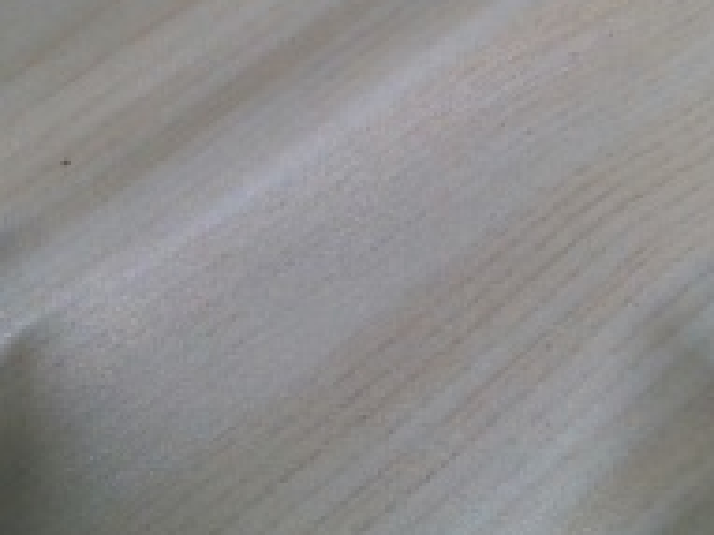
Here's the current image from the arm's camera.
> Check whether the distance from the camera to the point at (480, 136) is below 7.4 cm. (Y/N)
N
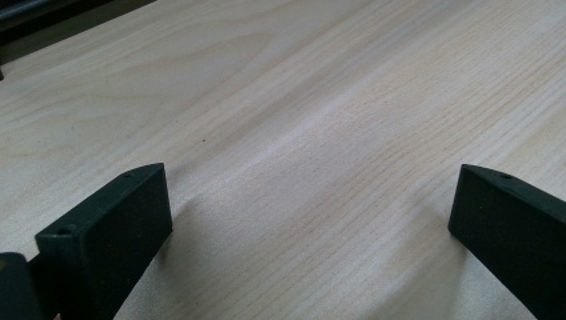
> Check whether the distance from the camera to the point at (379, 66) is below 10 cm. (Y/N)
N
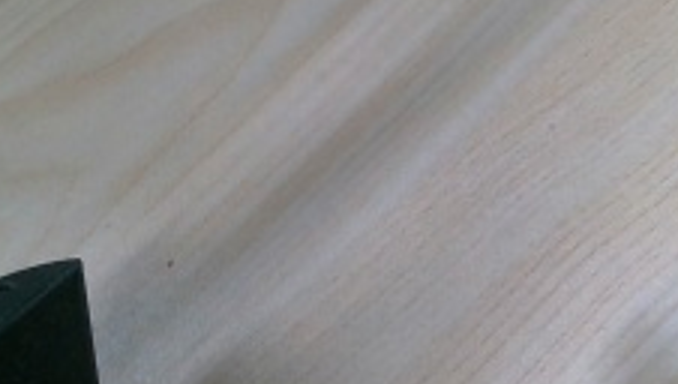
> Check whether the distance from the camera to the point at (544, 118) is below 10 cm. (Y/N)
N
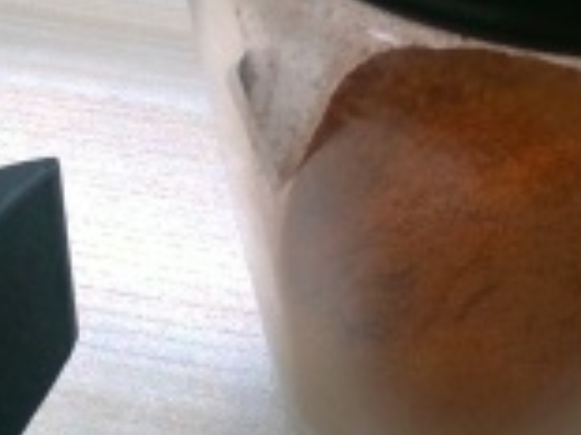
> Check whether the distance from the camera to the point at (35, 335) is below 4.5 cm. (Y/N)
N
